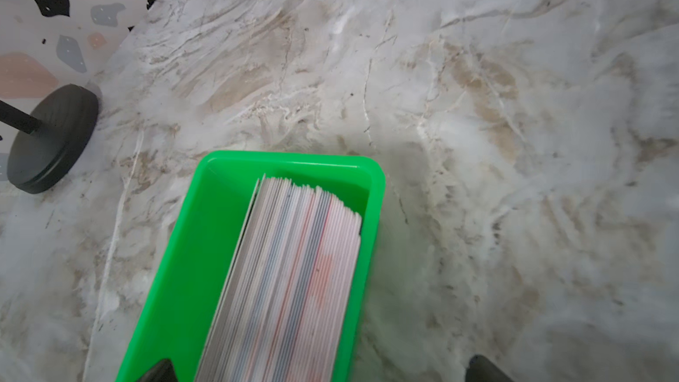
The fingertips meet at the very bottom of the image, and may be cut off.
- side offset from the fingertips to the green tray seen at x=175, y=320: 6.8 centimeters left.
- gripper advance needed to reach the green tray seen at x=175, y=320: 3.6 centimeters.
